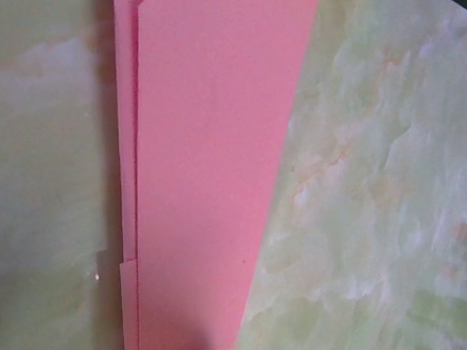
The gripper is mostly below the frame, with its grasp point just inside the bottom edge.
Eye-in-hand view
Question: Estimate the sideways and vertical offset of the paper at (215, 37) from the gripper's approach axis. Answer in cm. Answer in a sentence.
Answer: To line the gripper up with the paper at (215, 37) in its own frame, it should move 0.1cm left and 6.4cm up.

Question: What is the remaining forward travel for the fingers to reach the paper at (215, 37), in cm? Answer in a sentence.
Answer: The gripper's remaining advance to be level with the paper at (215, 37) is 1.7cm.

